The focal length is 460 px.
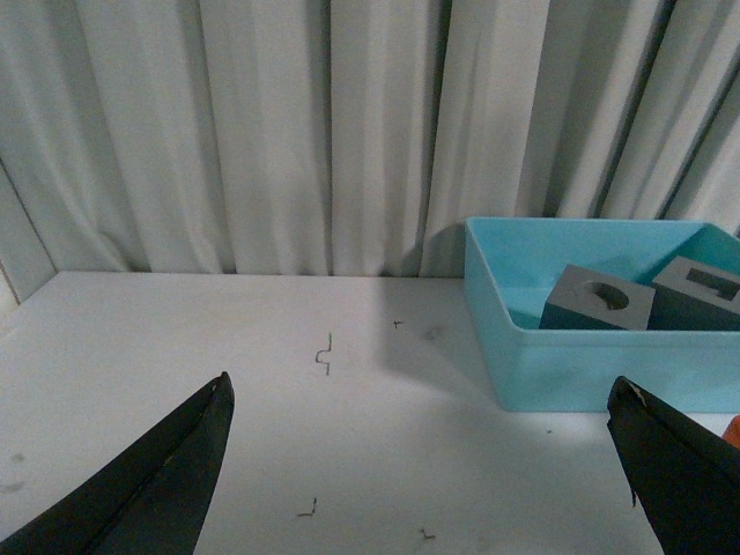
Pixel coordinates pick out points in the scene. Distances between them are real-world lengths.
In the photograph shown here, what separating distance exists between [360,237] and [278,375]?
21.7 centimetres

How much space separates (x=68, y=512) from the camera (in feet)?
0.206

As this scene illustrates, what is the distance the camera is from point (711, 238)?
56.9cm

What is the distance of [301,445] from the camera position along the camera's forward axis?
403 mm

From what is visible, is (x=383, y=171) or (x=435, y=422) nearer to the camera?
(x=435, y=422)

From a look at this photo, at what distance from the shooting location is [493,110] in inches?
19.71

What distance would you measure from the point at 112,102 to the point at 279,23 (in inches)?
8.07

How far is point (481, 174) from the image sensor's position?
547 mm

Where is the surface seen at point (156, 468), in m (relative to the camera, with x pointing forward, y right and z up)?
(0.071, -0.033, -0.029)

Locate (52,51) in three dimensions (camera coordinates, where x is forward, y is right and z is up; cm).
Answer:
(49.1, -34.1, 25.0)

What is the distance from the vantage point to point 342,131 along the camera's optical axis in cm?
51.7

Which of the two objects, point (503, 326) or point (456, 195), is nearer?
point (503, 326)

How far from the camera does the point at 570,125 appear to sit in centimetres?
53.6

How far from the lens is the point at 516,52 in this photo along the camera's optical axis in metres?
0.468

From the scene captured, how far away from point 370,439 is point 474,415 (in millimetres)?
102

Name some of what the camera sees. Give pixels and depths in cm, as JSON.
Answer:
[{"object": "desk", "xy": [290, 417], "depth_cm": 43.0}, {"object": "blue box", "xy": [601, 364], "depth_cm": 39.1}]

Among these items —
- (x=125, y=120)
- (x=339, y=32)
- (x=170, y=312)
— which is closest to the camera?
(x=339, y=32)

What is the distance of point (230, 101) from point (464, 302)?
1.197 ft
